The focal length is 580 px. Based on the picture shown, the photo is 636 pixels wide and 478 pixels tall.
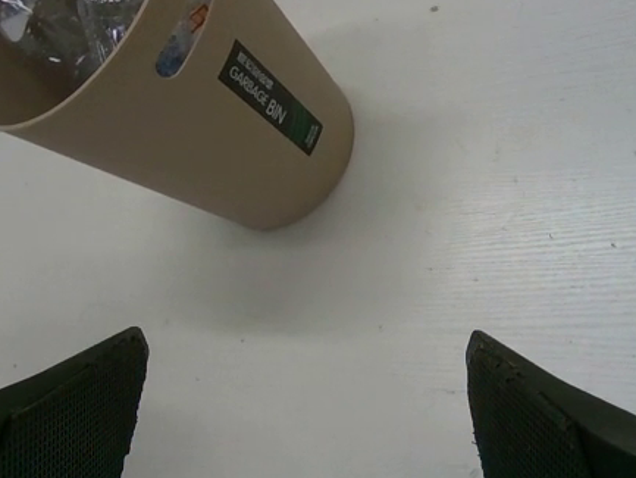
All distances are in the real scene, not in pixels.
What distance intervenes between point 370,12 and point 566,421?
1.677ft

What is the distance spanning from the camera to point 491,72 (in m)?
0.46

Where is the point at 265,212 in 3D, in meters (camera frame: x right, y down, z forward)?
(-0.043, -0.021, 0.479)

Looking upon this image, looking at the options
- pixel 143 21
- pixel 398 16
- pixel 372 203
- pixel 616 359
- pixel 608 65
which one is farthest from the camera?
pixel 398 16

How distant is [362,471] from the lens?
0.42 metres

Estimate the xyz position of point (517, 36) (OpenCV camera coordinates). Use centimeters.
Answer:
(15.8, -15.9, 45.9)

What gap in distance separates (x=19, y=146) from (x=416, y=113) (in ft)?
1.81

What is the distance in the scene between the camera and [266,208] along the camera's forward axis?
0.47m

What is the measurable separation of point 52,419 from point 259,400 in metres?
0.40

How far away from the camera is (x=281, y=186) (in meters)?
0.45

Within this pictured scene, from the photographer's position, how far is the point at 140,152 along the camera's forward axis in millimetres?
356

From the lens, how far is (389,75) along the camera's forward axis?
509 mm

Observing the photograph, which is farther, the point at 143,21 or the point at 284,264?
the point at 284,264

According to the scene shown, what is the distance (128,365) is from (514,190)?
1.152ft

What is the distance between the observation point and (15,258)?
70.6cm

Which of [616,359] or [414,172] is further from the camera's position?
[414,172]

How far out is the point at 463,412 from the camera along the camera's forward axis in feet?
1.30

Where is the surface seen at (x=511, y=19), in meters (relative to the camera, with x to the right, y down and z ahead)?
(0.155, -0.174, 0.466)

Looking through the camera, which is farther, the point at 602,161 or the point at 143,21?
the point at 602,161

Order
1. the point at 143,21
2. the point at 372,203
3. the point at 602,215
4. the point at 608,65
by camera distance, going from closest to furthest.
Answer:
the point at 143,21 → the point at 602,215 → the point at 608,65 → the point at 372,203

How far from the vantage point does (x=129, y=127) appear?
0.33 meters

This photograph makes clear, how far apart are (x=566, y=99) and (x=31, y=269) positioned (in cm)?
59.8

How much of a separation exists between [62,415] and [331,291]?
1.240ft
